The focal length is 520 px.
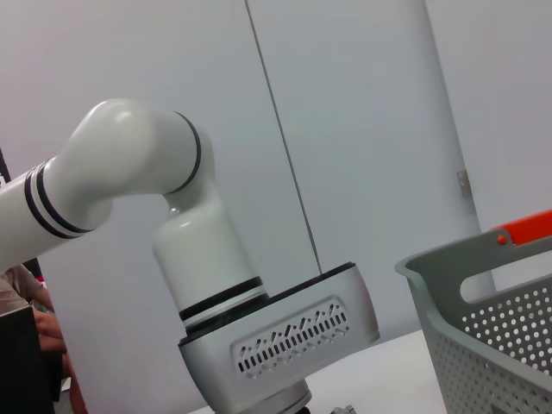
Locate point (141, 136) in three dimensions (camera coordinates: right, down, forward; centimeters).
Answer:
(-9.4, -4.9, 35.1)

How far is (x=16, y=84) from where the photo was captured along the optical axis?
0.74 metres

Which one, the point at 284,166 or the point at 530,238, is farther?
the point at 284,166

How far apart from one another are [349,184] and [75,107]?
0.42 metres

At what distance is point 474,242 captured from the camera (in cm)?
51.3

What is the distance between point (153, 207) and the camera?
78.3 centimetres

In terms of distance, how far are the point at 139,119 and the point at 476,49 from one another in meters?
0.55

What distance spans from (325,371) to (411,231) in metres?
0.26

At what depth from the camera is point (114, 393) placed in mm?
789

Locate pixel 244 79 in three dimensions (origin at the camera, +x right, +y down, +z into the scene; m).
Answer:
(-0.054, -0.193, 0.776)

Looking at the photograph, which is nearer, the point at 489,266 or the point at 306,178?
the point at 489,266

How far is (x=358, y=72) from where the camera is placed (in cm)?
79.9

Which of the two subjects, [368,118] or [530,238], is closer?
[530,238]

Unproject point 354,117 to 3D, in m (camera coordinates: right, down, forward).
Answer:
(0.114, -0.142, 0.809)

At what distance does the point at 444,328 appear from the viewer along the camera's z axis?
1.296 feet

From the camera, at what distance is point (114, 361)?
78.8cm

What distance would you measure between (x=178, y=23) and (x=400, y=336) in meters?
0.58

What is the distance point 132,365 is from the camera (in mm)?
792

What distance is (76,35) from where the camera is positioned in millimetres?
743

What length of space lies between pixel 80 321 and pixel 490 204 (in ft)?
2.09

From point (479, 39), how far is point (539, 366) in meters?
0.44
